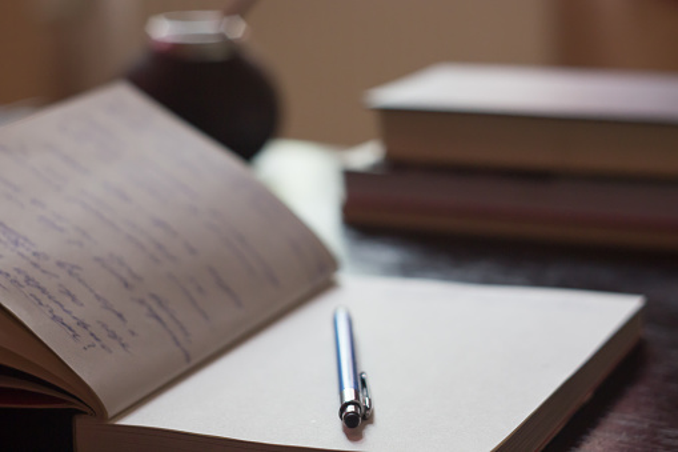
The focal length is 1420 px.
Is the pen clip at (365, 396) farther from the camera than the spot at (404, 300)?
No.
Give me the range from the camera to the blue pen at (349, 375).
83.8 cm.
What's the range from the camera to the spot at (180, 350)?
89.1 cm.
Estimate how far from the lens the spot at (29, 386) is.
82.2 cm.
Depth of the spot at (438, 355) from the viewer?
90.0 cm.
